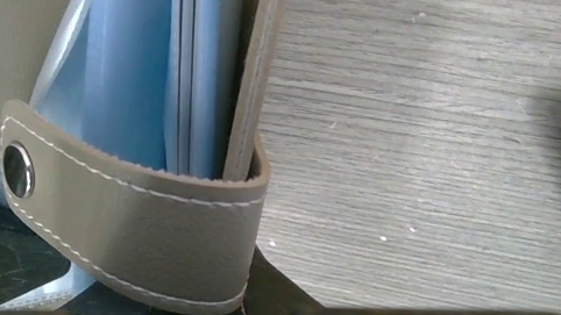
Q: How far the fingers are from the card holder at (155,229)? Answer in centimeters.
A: 7.2 centimeters
